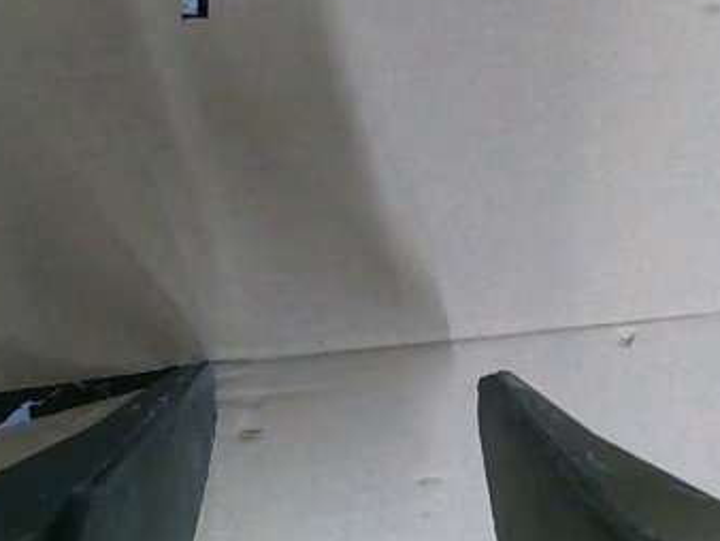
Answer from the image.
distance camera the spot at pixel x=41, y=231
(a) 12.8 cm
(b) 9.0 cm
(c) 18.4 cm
(a) 12.8 cm
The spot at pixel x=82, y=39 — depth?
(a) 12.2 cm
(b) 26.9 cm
(a) 12.2 cm
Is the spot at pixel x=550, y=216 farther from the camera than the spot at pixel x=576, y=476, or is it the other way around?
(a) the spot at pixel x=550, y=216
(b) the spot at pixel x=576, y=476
(a) the spot at pixel x=550, y=216
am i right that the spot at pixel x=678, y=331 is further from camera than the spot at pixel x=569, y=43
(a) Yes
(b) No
(a) Yes
